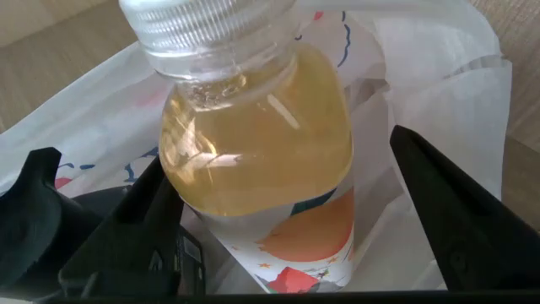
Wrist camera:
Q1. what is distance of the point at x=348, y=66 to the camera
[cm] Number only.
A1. 18.2

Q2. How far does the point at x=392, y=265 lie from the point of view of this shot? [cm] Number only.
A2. 15.3

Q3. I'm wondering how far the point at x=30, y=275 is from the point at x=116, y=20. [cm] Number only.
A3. 40.7

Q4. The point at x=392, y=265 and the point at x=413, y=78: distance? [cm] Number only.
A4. 11.5

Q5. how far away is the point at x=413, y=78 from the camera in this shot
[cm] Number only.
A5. 17.7

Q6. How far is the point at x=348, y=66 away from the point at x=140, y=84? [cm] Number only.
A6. 12.7

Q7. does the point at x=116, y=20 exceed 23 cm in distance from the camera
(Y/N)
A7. Y

